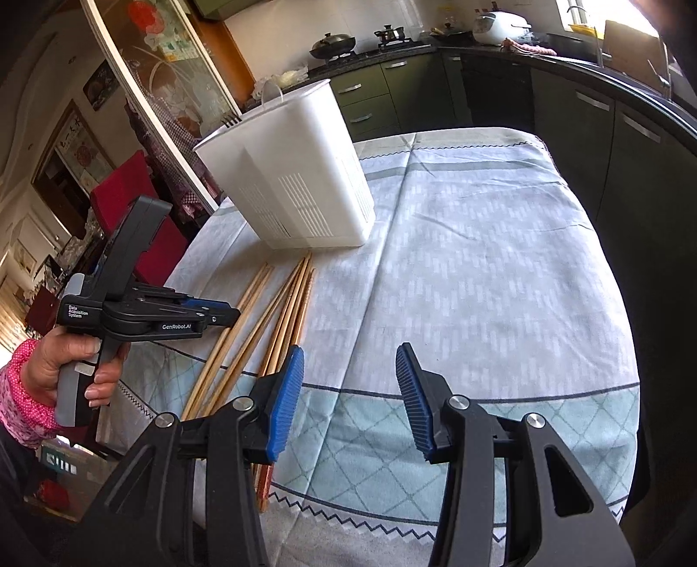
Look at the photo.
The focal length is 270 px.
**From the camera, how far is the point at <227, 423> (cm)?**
Looks like 6.7 centimeters.

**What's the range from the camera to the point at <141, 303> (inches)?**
Estimated at 6.1 inches.

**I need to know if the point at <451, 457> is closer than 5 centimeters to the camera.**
No.

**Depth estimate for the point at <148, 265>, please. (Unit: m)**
Estimated at 0.904 meters.

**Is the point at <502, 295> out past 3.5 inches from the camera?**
Yes.

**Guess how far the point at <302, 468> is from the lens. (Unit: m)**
Depth: 0.156 meters.

